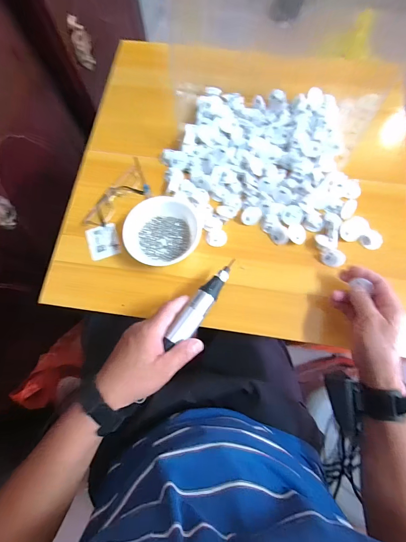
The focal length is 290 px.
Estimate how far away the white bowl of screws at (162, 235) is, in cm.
47.2
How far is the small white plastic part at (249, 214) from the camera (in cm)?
48.9
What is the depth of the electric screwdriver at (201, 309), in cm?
40.1
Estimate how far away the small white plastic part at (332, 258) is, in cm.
46.8
